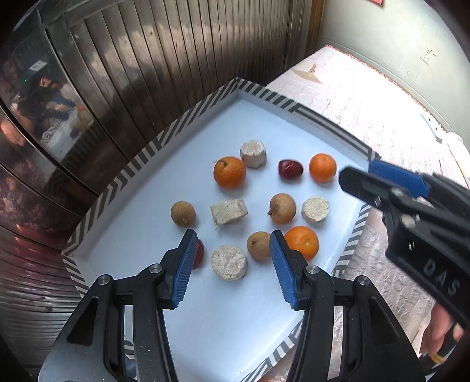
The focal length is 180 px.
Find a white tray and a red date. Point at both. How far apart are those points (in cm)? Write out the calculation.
White tray: at (229, 331), depth: about 13.2 cm
Red date: at (291, 169), depth: about 18.1 cm
Offset across the image: about 16.5 cm
Depth offset = 18.1 - 13.2 = 4.9 cm
Total distance = sqrt(offset across the image^2 + depth offset^2) = sqrt(16.5^2 + 4.9^2) = 17.2 cm
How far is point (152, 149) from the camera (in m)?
0.184
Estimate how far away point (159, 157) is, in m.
0.199
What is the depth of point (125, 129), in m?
0.217
